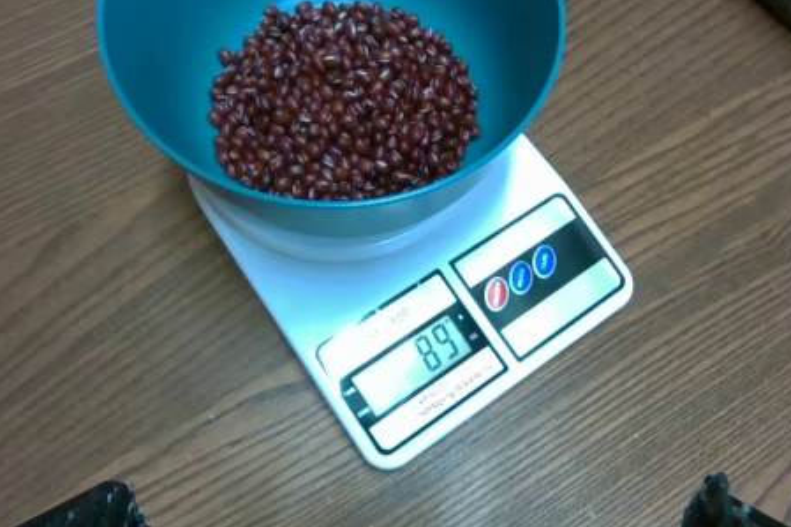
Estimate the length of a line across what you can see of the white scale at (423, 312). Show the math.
Actual size ≈ 14.9 cm
Opposite edges: (284, 331), (544, 158)
Apparent size = √((544 − 284)² + (331 − 158)²) = 312 px
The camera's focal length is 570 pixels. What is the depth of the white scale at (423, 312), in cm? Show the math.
Depth = focal length × actual size / apparent size = 570 × 14.9 / 312 = 27.2 cm
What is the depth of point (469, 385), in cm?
25.3
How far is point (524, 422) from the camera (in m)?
0.27
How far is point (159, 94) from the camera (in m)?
0.22
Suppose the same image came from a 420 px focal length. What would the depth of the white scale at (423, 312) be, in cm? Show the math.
Depth = focal length × actual size / apparent size = 420 × 14.9 / 312 = 20.1 cm
